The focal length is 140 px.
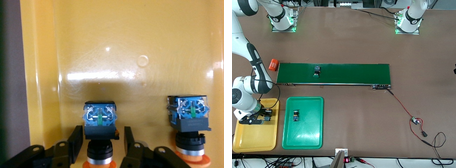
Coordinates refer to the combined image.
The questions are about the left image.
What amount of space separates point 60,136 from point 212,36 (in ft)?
0.773

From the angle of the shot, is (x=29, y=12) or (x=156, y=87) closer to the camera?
(x=29, y=12)

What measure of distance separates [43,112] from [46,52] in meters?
0.067

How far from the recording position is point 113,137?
143 mm

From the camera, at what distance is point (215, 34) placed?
7.04 inches

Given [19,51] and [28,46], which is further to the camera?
[19,51]

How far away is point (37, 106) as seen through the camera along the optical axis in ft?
0.465

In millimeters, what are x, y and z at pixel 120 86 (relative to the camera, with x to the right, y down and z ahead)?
(10, 3, 173)

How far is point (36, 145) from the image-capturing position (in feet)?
0.370

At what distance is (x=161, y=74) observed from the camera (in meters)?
0.175

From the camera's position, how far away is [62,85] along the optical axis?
0.555 ft

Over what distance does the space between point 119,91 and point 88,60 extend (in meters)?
0.054

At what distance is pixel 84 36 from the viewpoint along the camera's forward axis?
170 mm

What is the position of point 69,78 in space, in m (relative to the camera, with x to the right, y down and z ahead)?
(-0.054, -0.008, 0.170)

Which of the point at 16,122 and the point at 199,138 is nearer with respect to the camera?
the point at 199,138

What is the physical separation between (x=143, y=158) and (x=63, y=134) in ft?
0.360

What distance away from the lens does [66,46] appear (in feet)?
0.555
